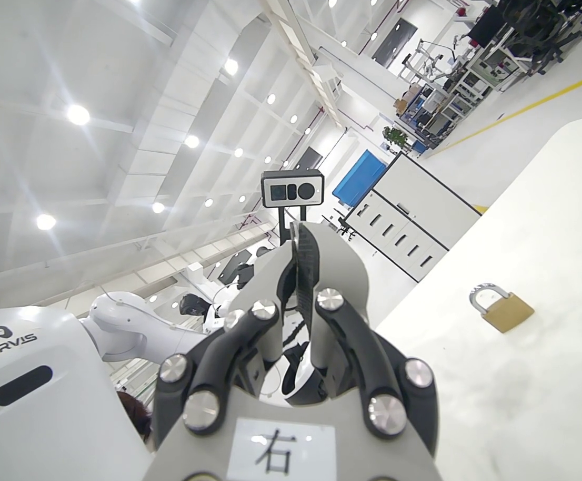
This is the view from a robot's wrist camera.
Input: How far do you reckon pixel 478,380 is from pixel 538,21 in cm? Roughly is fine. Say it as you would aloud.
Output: Four hundred sixty-seven centimetres
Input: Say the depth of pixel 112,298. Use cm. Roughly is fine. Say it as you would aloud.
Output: Fifty-two centimetres
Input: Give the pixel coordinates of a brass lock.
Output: 502,308
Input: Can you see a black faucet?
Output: Nope
